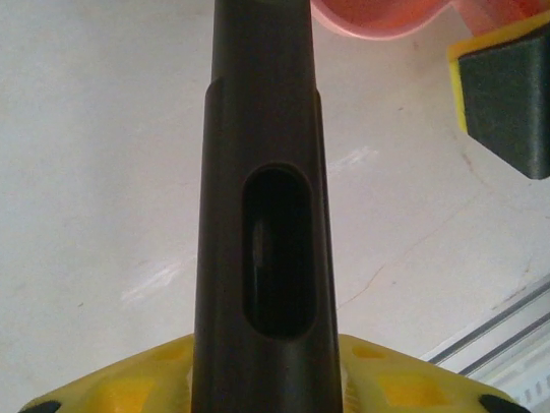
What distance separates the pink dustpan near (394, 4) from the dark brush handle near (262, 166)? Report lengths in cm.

13.1 cm

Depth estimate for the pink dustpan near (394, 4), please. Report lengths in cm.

16.4 cm

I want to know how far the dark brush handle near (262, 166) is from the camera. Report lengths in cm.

7.0 cm

